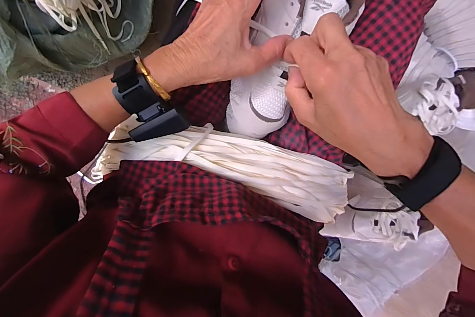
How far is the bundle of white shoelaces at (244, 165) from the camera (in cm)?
34.8
